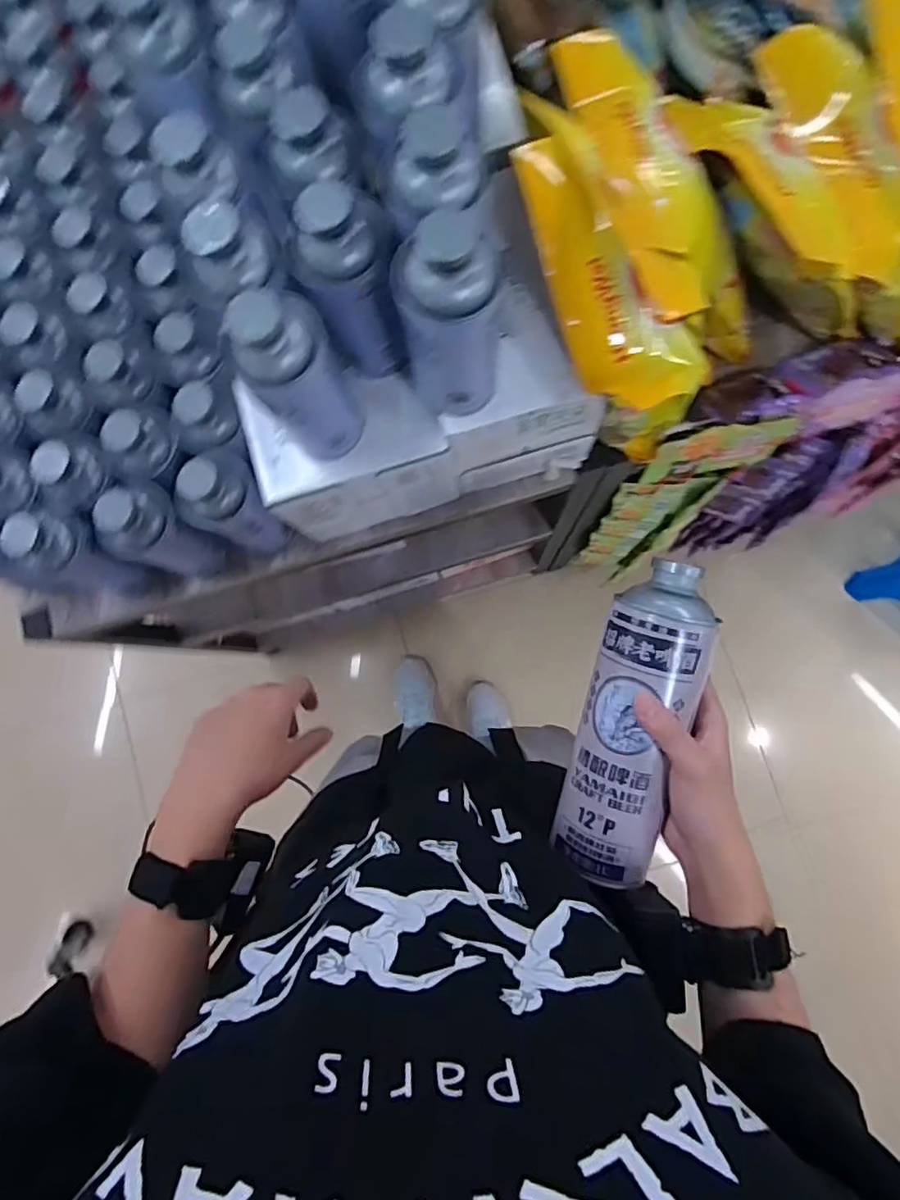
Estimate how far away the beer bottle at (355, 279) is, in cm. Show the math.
Endpoints: (333, 180), (367, 377)
Actual size ≈ 18.0 cm
Size in pixels = sqrt((367 - 333)^2 + (377 - 180)^2) = 200 px
Focal length ≈ 600 px
Depth = focal length * actual size / size in pixels = 600 * 18.0 / 200 = 54.0 cm
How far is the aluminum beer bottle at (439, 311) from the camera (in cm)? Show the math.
Endpoints: (448, 207), (448, 415)
Actual size ≈ 17.4 cm
Size in pixels = 415 - 207 = 208 px
Depth = focal length * actual size / size in pixels = 600 * 17.4 / 208 = 50.2 cm
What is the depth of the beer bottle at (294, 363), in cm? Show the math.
Endpoints: (252, 289), (330, 461)
Actual size ≈ 16.9 cm
Size in pixels = sqrt((330 - 252)^2 + (461 - 289)^2) = 189 px
Depth = focal length * actual size / size in pixels = 600 * 16.9 / 189 = 53.7 cm
